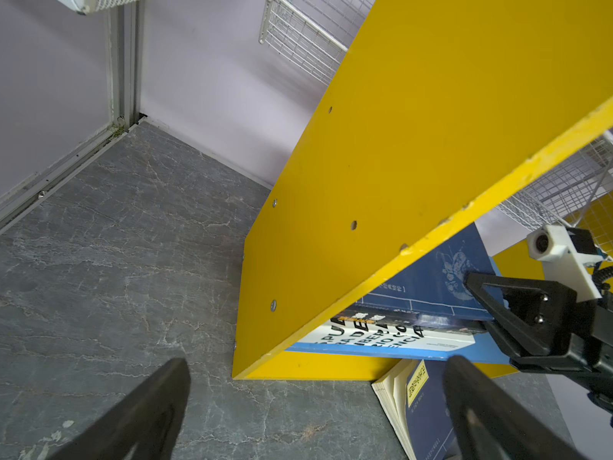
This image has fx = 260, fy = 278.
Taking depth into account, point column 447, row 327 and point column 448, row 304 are 4.3 centimeters apart.
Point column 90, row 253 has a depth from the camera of 33.0 centimeters.
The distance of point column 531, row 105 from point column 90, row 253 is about 42.9 centimeters.
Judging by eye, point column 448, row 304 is 23.4 centimeters from the camera.
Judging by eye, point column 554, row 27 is 8.3 centimeters from the camera.
